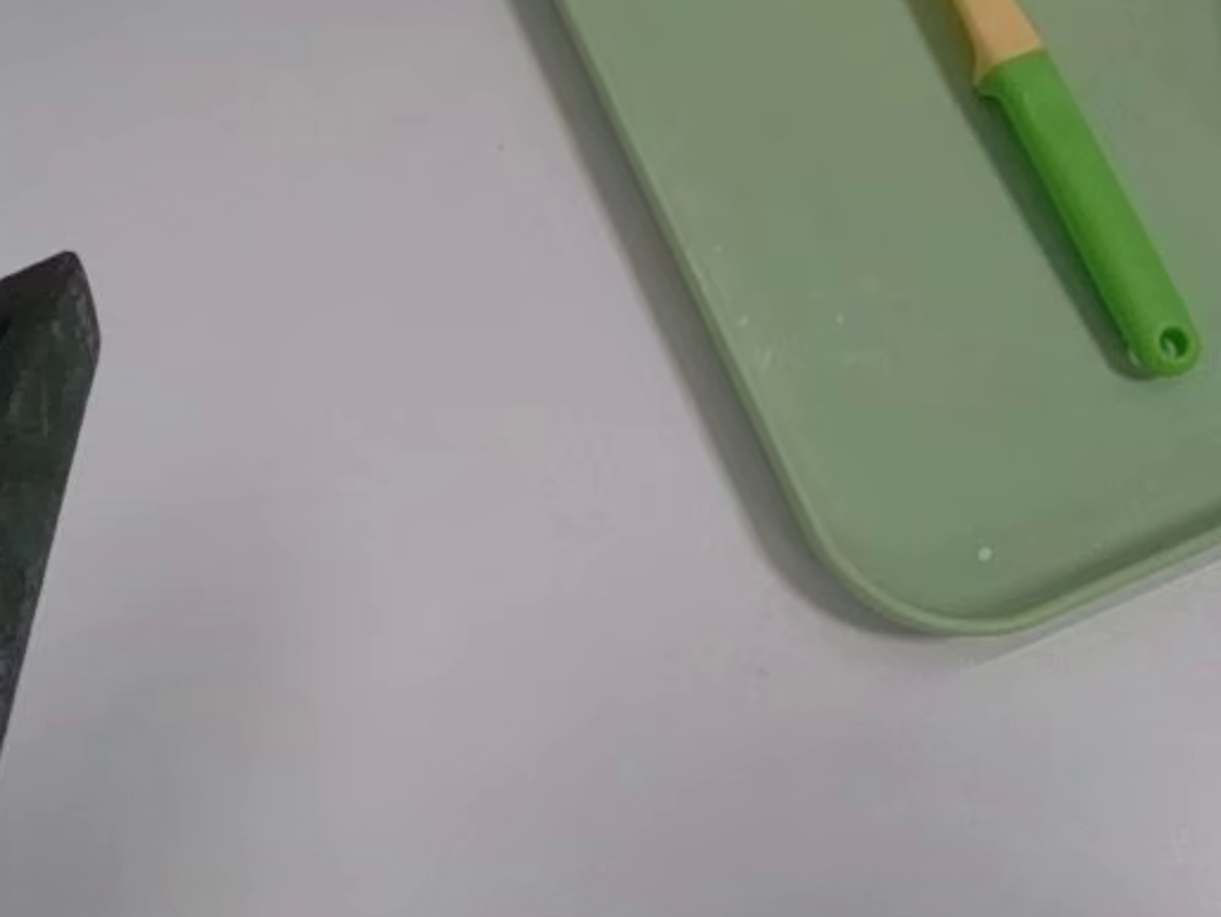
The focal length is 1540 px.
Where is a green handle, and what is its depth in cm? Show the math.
Pixel: (1022, 84)
Endpoints: (1008, 59), (1184, 372)
Span in pixels = √((1184 − 1008)² + (372 − 59)²) = 359 px
Physical span ≈ 7.6 cm
Depth = focal length × physical span ÷ span in pixels = 1540 × 7.6 ÷ 359 = 32.6 cm
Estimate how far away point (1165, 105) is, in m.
0.345
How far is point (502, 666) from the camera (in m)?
0.299
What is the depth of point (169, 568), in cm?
30.2
